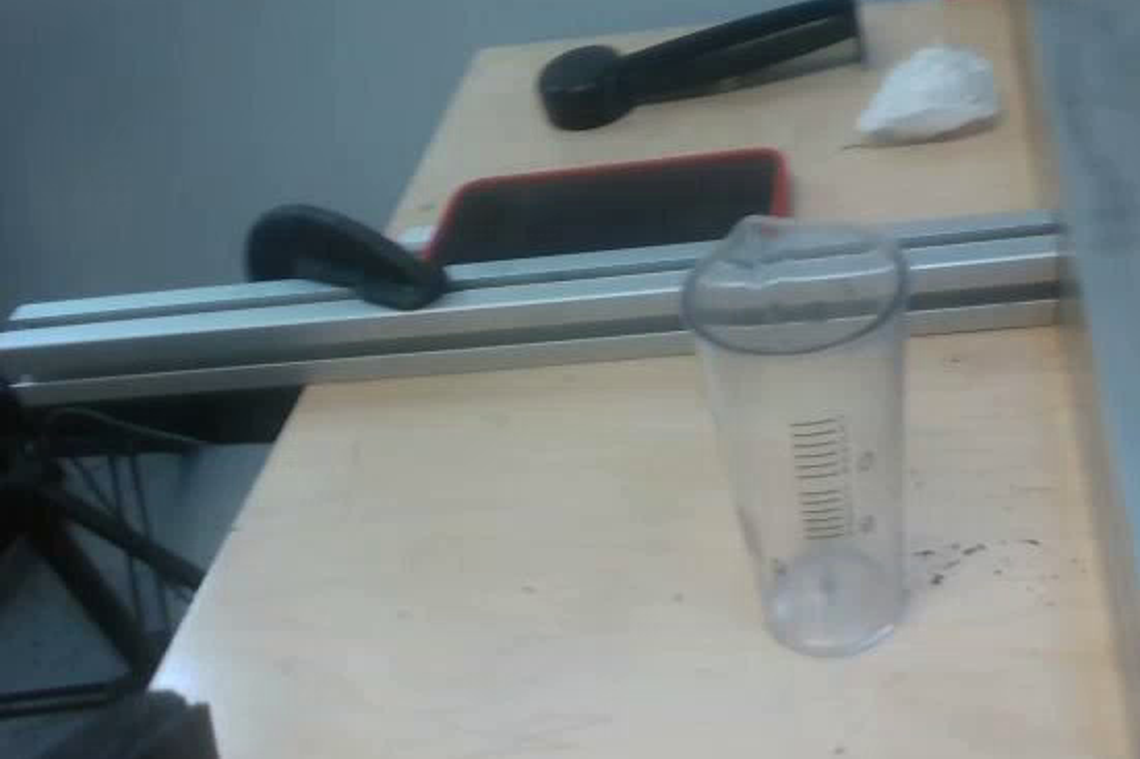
Q1. Judging by the image, how wide do you think the black clamp handle seen at (342,255) is?
A1. approx. 2.6 centimetres

Q2. Please report the distance between the lens and the crumpled white cloth seen at (934,94).
A2. approx. 51.5 centimetres

Q3. Which of the two, the pale wooden bench seen at (518,629) or the black clamp handle seen at (342,255), is further from the camera?
A3. the black clamp handle

Q4. Is the breadth of the crumpled white cloth seen at (934,94) smaller than 8 centimetres? Reply YES or NO.
A4. YES

Q5. Length of the crumpled white cloth seen at (934,94) (longest side)?
A5. approx. 5.2 centimetres

